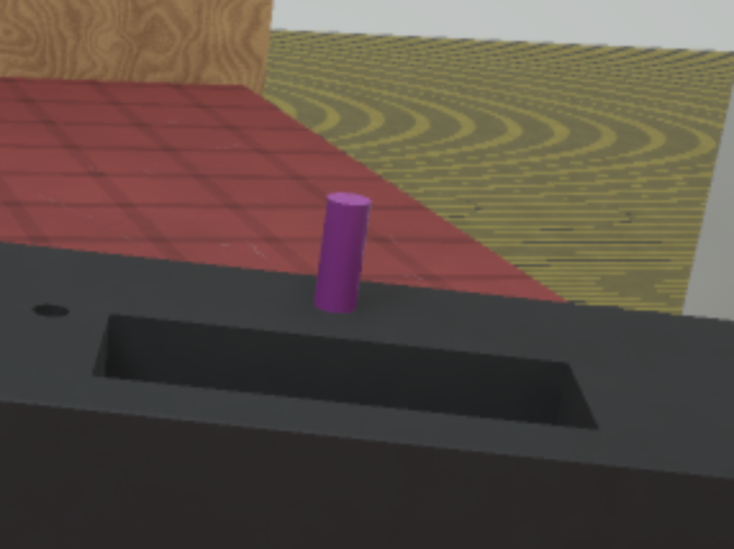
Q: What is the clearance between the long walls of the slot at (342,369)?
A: Approximately 1.6 in.
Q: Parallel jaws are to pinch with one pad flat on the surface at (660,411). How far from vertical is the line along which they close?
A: Approximately 0 deg.
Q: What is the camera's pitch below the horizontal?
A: Approximately 17 deg.
